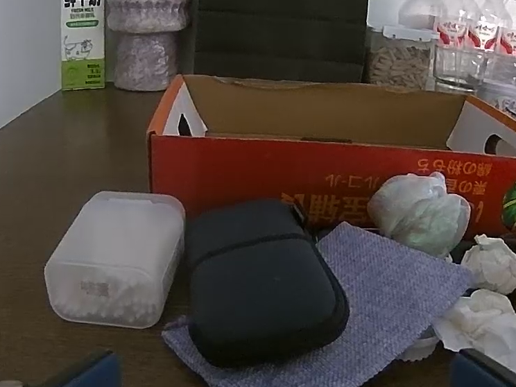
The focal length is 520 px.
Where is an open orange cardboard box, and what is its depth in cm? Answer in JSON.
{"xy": [360, 171], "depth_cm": 34.6}
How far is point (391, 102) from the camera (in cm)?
55.8
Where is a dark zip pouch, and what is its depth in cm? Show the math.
Pixel: (263, 282)
Opposite edges: (188, 292), (333, 272)
Size in pixels = √((333 − 188)² + (292 − 272)²) = 146 px
True size ≈ 7.1 cm
Depth = focal length × true size ÷ size in pixels = 520 × 7.1 ÷ 146 = 25.3 cm
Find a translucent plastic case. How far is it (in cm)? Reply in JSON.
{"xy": [114, 258], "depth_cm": 25.5}
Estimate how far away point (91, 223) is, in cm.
27.9
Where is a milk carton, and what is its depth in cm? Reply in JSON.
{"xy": [83, 19], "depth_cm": 71.6}
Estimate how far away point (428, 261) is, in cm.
28.2
